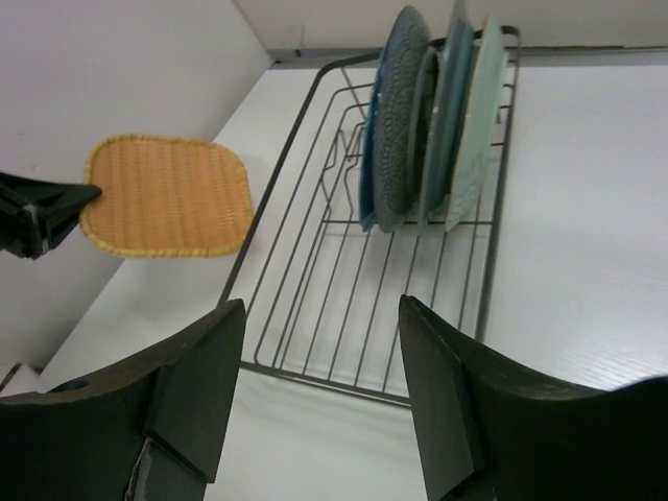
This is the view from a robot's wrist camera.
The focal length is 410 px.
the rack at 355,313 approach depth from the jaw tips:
16 cm.
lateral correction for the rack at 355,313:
Right.
